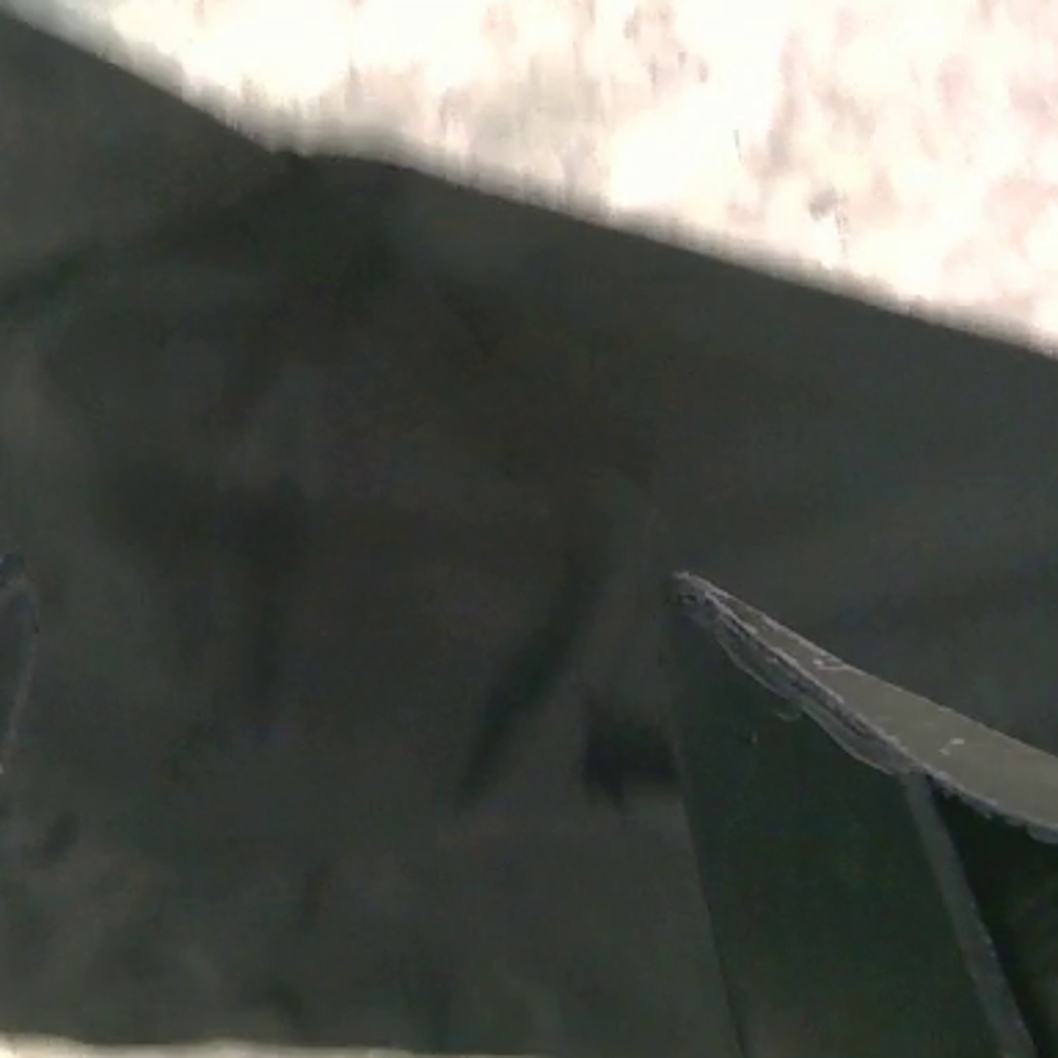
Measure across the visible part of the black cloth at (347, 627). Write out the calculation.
Actual size ≈ 21.9 cm
Edge pixels: (199, 1037), (502, 200)
Size in pixels = √((502 - 199)² + (1037 - 200)²) = 890 px
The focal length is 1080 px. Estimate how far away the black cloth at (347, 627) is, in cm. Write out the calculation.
Distance = focal length × actual size / size in pixels = 1080 × 21.9 / 890 = 26.6 cm
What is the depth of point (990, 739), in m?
0.089
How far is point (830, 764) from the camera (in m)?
0.092
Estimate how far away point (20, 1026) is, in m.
0.261
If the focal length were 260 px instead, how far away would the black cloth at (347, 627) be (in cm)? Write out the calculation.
Distance = focal length × actual size / size in pixels = 260 × 21.9 / 890 = 6.4 cm
